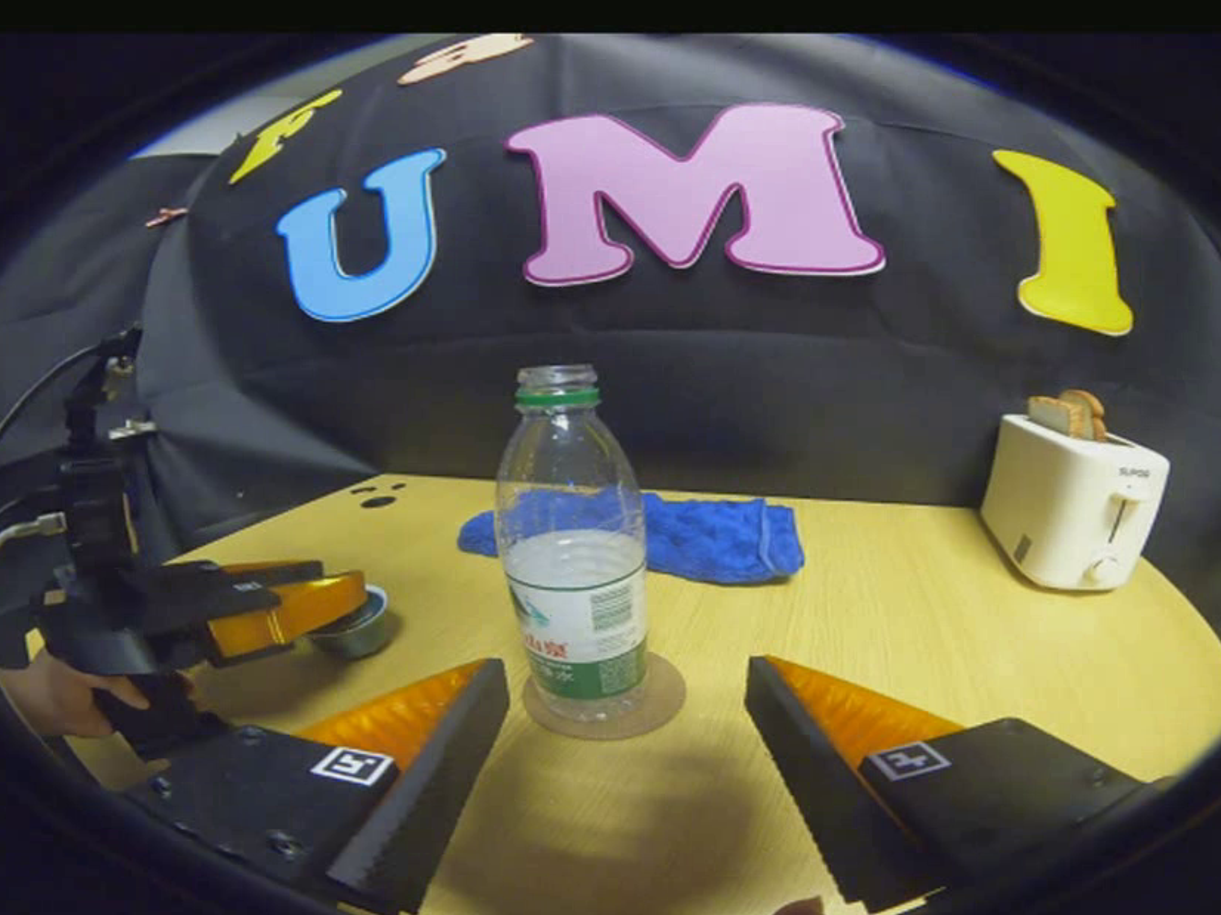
The real width of the light bottle is roughly 2.5 inches.
